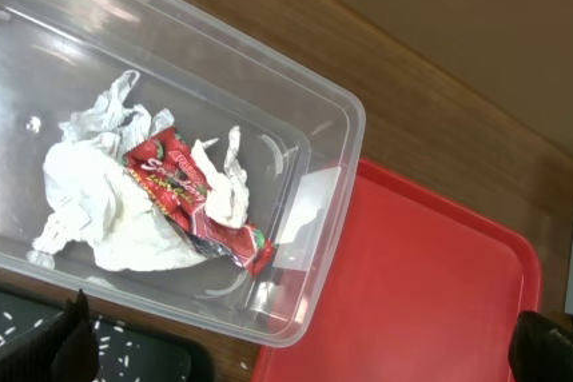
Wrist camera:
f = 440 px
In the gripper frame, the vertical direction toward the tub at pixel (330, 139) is down.
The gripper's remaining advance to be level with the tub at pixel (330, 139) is 257 mm.
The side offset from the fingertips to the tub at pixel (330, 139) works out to 21 mm to the right.
